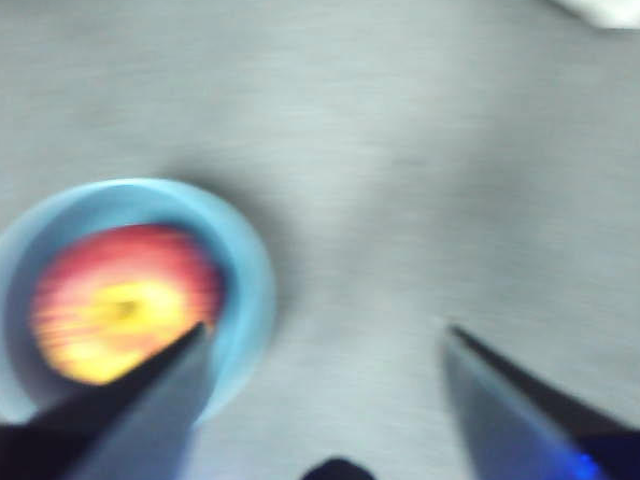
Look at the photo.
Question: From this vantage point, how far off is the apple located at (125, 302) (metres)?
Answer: ~0.219 metres

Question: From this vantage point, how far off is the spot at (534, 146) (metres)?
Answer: ~0.312 metres

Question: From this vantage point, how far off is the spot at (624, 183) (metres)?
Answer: ~0.315 metres

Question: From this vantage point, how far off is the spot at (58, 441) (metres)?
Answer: ~0.072 metres

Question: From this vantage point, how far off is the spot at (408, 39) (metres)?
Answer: ~0.311 metres

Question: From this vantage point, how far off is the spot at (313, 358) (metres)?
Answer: ~0.285 metres

